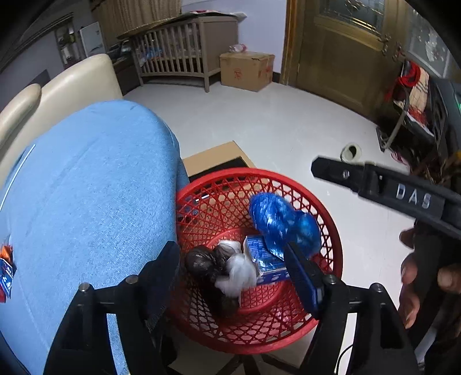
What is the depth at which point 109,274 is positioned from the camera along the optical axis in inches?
5.09

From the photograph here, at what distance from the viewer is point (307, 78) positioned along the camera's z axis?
1.540 m

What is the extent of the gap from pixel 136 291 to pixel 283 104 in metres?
1.761

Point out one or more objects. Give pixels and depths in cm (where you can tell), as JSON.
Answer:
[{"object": "blue plastic bag", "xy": [285, 225]}, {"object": "black bag", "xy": [202, 263], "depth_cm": 22.2}, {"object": "red mesh basket", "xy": [332, 231]}, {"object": "blue-covered table", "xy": [86, 188], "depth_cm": 18.7}, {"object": "small blue-white carton", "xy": [264, 256], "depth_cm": 20.7}, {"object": "white paper ball", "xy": [237, 270]}]

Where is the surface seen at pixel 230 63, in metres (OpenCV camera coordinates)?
(0.005, -1.368, 1.430)

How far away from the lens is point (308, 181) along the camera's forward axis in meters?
0.951

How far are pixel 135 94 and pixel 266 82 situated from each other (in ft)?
5.544

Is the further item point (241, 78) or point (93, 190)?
point (241, 78)

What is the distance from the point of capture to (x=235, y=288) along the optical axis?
0.192m

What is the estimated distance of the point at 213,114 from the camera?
1.354 meters

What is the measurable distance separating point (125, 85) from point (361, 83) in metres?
2.986

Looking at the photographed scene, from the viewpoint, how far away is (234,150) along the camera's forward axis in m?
0.457

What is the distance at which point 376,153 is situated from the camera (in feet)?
3.636

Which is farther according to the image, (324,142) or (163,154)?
(324,142)

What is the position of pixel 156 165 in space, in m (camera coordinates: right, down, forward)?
(-0.090, -0.040, 0.203)

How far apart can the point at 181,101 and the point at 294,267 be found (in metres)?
1.839

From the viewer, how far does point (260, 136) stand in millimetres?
1180
